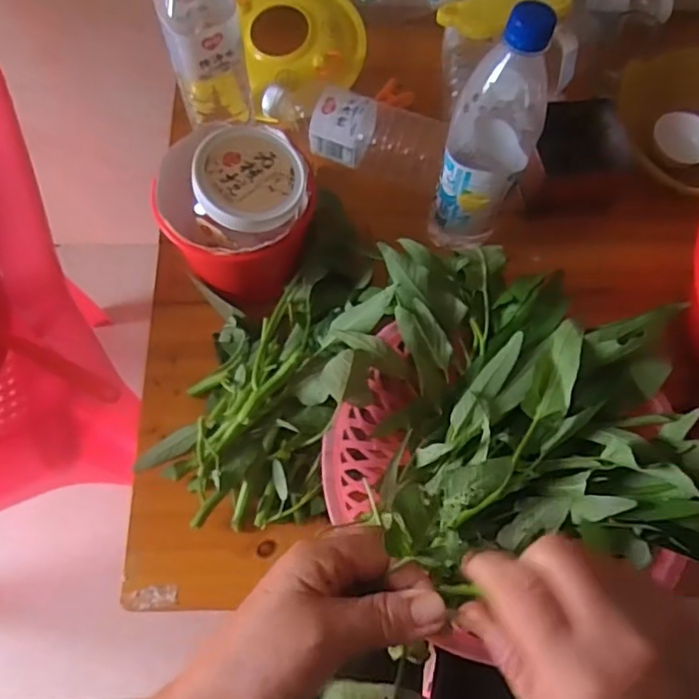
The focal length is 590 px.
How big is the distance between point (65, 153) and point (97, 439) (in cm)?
60.7

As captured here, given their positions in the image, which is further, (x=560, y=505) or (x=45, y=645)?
(x=45, y=645)

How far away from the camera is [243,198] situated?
44.6 cm

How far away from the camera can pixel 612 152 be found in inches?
22.96

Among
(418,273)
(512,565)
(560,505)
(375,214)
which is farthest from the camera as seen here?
(375,214)

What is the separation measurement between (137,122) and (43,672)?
929mm

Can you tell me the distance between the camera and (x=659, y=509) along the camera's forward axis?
1.259 feet

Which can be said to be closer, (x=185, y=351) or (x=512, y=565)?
(x=512, y=565)

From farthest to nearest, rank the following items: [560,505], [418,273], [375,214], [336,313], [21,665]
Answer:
1. [21,665]
2. [375,214]
3. [336,313]
4. [418,273]
5. [560,505]

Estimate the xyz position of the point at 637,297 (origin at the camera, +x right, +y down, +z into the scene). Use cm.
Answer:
(26.3, -4.8, 53.7)

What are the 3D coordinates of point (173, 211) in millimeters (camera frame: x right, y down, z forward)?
(-144, -113, 483)

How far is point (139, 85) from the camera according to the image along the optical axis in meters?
1.05

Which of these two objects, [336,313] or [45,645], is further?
[45,645]

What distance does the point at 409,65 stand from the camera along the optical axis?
0.69m

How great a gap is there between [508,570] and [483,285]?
0.26 m

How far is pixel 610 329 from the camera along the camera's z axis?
1.461 feet

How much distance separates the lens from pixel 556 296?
46.2 centimetres

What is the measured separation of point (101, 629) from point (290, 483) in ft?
2.15

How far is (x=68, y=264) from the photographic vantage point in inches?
43.23

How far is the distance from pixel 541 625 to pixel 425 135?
496 millimetres

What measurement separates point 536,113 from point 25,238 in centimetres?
42.4

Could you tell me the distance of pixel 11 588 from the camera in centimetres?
93.5

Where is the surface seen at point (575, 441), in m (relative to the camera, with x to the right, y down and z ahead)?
(0.171, 0.070, 0.445)
